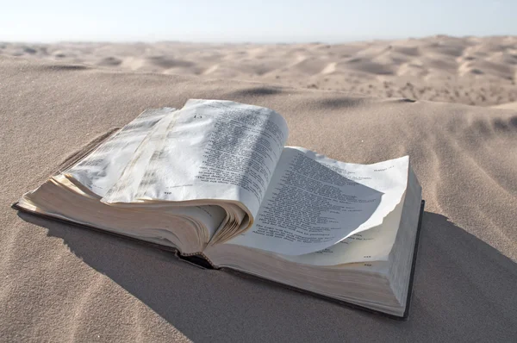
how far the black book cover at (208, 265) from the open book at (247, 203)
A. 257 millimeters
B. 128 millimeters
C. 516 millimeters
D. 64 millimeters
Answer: D
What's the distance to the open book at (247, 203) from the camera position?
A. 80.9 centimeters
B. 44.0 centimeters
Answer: B
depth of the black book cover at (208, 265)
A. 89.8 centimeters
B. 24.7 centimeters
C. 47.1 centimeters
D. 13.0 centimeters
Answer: C
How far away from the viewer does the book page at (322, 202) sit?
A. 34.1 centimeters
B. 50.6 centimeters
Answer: B
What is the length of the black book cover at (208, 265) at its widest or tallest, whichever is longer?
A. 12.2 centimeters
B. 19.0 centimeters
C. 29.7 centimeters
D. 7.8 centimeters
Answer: C
